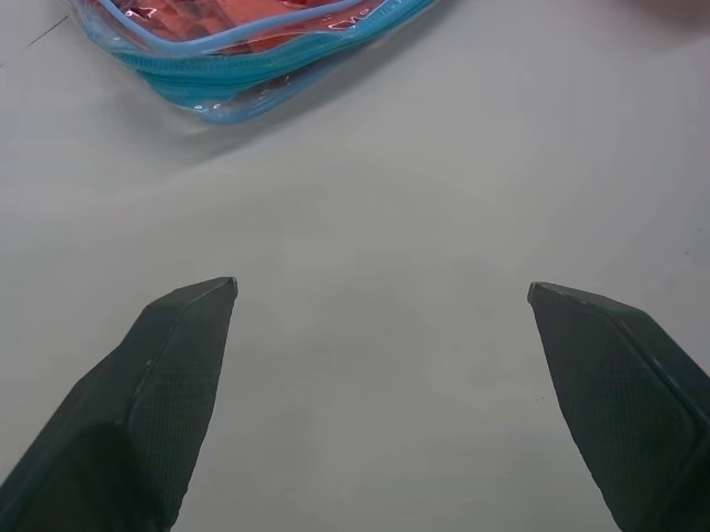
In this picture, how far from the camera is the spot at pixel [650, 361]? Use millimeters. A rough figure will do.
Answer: 63 mm
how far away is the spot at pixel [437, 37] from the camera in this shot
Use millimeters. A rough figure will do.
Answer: 206 mm
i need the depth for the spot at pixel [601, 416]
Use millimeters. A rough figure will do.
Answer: 73 mm
